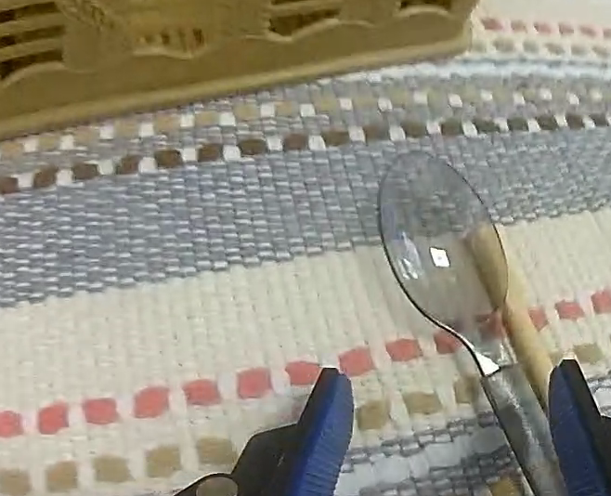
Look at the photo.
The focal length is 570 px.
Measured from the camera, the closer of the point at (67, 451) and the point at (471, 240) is the point at (67, 451).
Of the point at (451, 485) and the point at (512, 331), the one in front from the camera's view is the point at (451, 485).
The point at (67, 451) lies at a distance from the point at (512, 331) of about 4.7 inches.
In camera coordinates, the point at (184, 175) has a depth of 6.4 inches.
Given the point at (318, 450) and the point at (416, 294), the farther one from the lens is the point at (416, 294).
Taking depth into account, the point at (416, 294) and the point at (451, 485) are 2.0 inches apart.
